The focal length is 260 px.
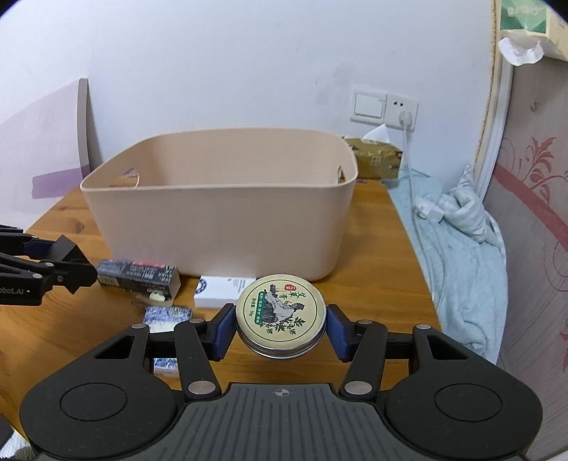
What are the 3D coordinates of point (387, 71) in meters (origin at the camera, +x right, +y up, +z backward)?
(0.253, 0.432, -0.498)

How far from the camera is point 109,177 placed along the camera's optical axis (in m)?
0.28

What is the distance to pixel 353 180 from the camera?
0.21 meters

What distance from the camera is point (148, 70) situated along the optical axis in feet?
1.76

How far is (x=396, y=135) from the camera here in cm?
59.6

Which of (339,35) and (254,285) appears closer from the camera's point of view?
(254,285)

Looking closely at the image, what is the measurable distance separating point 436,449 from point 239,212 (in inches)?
7.98

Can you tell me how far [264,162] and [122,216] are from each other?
231 millimetres

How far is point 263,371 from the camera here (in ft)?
0.67

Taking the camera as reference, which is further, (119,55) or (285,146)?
(119,55)

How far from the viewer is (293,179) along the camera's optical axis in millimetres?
397

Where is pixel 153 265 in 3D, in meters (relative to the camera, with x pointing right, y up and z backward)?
(-0.141, -0.018, -0.266)

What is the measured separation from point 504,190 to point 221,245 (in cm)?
70.2

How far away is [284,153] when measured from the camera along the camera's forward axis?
0.38 meters

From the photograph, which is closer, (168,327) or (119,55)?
(168,327)

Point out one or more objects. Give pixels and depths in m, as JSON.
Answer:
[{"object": "bin", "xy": [220, 220], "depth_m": 0.219}, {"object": "round tin", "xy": [280, 316], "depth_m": 0.130}]

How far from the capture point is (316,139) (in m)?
0.35

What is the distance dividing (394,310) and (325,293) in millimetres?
75
